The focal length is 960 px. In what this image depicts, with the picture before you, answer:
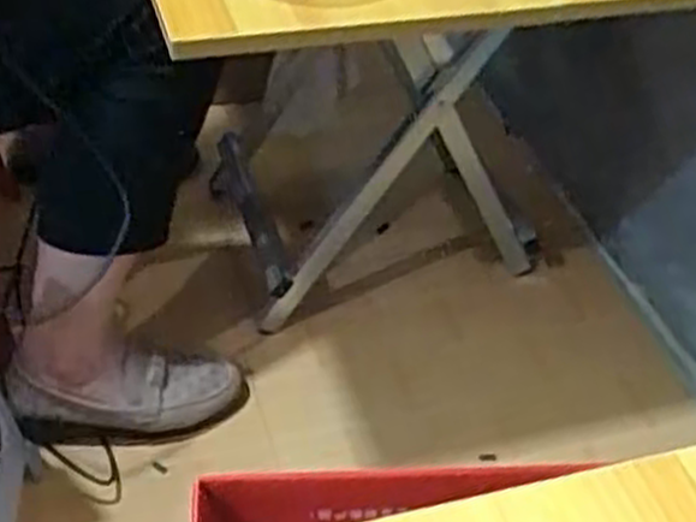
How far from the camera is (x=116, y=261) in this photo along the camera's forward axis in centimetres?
90.2

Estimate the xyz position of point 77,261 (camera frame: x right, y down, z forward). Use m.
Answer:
(-0.254, 0.001, 0.897)

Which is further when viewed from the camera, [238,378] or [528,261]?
[528,261]

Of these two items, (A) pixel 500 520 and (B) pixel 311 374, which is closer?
(A) pixel 500 520

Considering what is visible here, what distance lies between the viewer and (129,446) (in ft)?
3.305

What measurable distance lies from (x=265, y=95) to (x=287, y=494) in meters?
0.717

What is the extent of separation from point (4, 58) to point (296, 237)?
529mm

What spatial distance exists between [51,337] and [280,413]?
0.288 metres

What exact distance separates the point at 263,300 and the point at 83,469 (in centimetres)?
27.3

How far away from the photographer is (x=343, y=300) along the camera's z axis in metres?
1.196

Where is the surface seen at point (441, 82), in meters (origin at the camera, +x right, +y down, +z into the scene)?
(0.093, -0.178, 0.961)

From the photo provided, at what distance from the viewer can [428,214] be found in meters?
1.312

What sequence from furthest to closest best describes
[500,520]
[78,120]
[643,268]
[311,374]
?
1. [643,268]
2. [311,374]
3. [78,120]
4. [500,520]

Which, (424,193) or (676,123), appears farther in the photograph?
(424,193)

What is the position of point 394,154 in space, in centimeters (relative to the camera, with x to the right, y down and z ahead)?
(4.8, -10.9, 99.0)

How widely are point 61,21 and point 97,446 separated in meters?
0.436

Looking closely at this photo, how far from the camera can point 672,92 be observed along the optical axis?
3.646 feet

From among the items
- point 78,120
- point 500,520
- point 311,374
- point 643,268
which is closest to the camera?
point 500,520

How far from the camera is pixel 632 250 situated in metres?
1.228

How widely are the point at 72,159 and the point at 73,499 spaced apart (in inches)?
14.21

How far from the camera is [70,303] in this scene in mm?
878

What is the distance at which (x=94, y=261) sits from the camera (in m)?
0.889

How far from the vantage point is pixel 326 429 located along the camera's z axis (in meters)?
1.086
